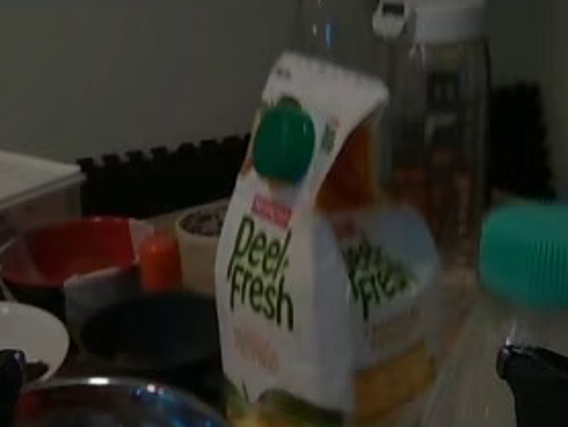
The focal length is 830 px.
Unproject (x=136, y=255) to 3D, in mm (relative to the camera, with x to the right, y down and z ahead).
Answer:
(-120, 34, 668)

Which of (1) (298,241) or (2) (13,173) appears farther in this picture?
(2) (13,173)

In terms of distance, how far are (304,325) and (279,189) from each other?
0.05 m

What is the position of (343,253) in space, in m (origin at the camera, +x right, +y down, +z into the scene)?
(0.021, 0.015, 0.304)

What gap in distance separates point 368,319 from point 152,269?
11.03 inches

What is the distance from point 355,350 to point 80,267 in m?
0.42

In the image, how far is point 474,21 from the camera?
1.504 feet

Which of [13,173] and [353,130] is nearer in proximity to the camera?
[353,130]

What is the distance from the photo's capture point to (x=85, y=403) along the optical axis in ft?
1.29

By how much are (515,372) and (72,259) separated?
0.60 m

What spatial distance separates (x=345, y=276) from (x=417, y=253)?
1.48 inches

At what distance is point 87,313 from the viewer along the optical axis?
0.55 m

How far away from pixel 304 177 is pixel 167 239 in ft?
0.94

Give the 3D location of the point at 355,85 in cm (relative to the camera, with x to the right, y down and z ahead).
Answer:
(2.4, -4.4, 29.4)

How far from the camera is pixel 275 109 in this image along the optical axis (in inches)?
12.39

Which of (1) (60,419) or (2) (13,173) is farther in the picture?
(2) (13,173)

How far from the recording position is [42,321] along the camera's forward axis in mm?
547

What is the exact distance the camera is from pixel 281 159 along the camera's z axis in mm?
310

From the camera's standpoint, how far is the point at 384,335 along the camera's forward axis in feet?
1.03

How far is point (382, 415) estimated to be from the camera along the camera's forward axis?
322 millimetres

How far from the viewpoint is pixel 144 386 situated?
1.283ft
